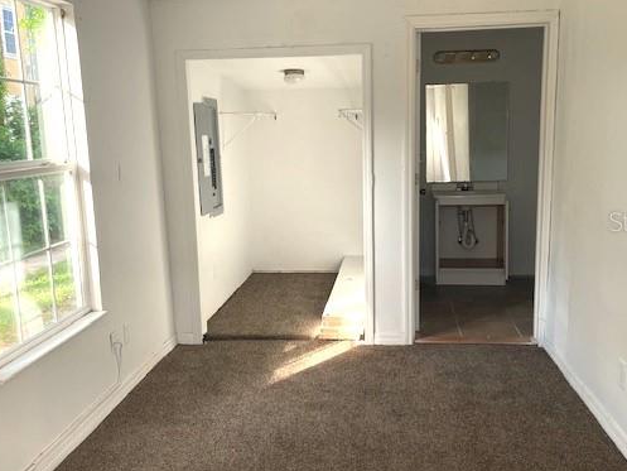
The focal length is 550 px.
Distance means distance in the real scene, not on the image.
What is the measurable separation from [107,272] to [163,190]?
2.97 ft

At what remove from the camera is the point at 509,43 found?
16.2 ft

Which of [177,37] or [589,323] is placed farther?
[177,37]

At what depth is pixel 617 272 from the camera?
2.46 m

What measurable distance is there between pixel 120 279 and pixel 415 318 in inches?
77.8

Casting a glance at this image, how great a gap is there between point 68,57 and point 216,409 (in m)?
1.91

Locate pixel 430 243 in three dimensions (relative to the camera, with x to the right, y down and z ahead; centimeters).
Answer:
(114, 7, 531)

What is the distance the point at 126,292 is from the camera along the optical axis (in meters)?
3.16

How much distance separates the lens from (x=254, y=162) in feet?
18.5

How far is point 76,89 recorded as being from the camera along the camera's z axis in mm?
2691

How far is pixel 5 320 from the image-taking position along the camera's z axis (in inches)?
90.1

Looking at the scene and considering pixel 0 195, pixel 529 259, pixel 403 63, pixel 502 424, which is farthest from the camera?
pixel 529 259

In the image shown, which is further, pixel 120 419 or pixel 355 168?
pixel 355 168

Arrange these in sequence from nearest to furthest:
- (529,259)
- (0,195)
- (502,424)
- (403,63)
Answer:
(0,195) < (502,424) < (403,63) < (529,259)

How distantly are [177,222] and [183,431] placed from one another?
1492 mm

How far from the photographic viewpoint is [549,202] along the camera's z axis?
3.44 metres

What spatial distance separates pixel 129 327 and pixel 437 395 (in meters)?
1.76

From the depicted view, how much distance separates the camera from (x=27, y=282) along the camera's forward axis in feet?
7.95

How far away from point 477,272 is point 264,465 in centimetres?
326

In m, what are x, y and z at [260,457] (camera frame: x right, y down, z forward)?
(-0.23, 0.98, 2.47)

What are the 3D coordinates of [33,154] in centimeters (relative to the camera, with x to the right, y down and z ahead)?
(-126, -36, 249)

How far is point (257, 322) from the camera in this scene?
415cm
